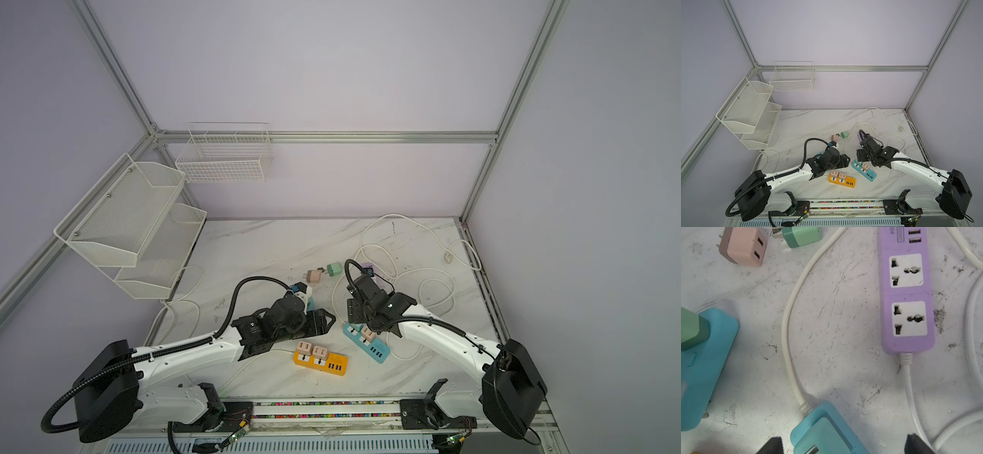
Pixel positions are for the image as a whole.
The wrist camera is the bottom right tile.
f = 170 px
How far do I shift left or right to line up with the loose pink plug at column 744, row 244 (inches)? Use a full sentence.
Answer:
I need to move sideways to line up with the loose pink plug at column 744, row 244, and the move is 4.8 inches left.
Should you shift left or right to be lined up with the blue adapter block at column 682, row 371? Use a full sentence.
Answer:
For alignment with the blue adapter block at column 682, row 371, the direction of travel is left.
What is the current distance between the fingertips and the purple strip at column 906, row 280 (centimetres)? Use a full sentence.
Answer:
Distance from the claw tips to the purple strip at column 906, row 280 is estimated at 16.1 centimetres.
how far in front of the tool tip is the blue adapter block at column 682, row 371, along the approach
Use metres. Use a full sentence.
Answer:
The along-axis distance from the fingertips to the blue adapter block at column 682, row 371 works out to 0.096 metres.
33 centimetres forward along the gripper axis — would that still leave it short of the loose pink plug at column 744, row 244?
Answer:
No
